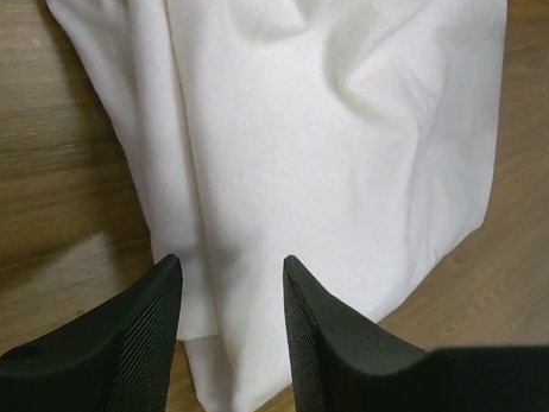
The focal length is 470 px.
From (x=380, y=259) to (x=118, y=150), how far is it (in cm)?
13.2

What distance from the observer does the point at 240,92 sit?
150 mm

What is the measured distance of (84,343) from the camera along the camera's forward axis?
0.078 meters

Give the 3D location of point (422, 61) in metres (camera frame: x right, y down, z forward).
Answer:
(0.071, -0.069, 0.226)

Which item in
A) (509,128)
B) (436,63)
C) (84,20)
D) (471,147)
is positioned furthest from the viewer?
(509,128)

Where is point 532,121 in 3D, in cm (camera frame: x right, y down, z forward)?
(22.8, -7.4, 42.0)

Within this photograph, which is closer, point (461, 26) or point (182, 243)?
point (182, 243)

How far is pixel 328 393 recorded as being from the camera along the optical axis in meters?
0.062

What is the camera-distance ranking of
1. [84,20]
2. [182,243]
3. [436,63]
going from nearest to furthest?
[84,20] → [182,243] → [436,63]

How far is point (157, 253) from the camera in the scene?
0.155 m

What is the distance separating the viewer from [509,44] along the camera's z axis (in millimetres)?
349

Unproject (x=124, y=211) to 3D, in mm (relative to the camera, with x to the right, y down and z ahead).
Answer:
(-54, 2, 165)

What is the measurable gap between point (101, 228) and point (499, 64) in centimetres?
25.0

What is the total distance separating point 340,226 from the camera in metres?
0.200

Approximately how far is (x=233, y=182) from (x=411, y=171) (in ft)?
0.358

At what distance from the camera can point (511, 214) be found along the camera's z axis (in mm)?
438

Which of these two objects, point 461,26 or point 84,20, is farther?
point 461,26

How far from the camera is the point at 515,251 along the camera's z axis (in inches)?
18.41

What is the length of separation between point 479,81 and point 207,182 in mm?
200

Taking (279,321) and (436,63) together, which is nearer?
(279,321)

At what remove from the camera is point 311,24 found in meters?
0.161

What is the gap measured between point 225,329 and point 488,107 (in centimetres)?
22.1

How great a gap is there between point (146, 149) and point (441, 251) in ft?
0.674
